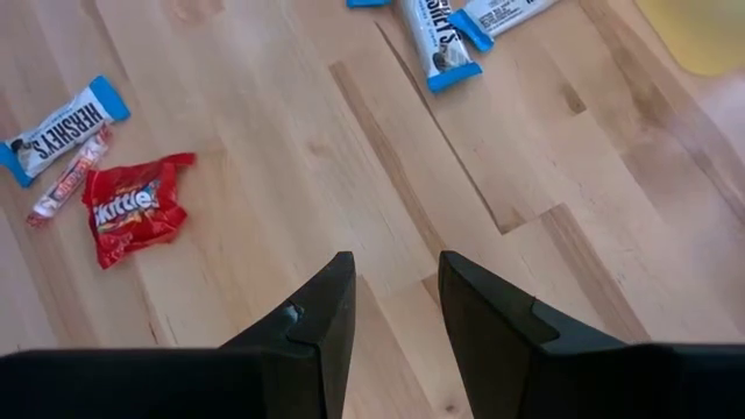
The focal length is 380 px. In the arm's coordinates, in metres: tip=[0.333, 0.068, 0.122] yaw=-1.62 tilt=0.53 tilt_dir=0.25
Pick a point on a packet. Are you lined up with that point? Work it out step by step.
Packet: pixel (97, 108)
Spot straight below the gripper: (421, 266)
Offset right in the image ≈ -0.220 m
Offset up in the image ≈ 0.106 m
Image right, in the arm's axes = (cos(yaw), sin(yaw)) = (cos(-1.62), sin(-1.62)) = (-0.049, -0.999)
Image up, in the arm's axes = (-sin(yaw), cos(yaw)) = (0.999, -0.049)
Move = offset right × image right + offset up × image up = -0.220 × (-0.049, -0.999) + 0.106 × (0.999, -0.049) = (0.117, 0.215) m
Target = tip + move = (0.333, 0.068) + (0.117, 0.215) = (0.450, 0.283) m
Distance to move = √(0.117² + 0.215²) = 0.245 m
Lined up (within 0.02 m)? 0.245 ≥ 0.02, so no
